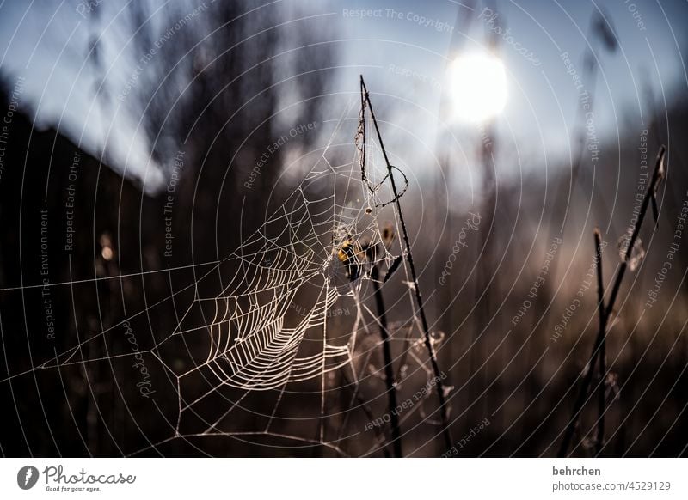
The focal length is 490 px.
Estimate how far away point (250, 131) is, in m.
0.264
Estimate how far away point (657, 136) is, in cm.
25.1
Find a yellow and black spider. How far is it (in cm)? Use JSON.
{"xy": [350, 258], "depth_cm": 21.0}
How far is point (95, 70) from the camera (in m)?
0.226
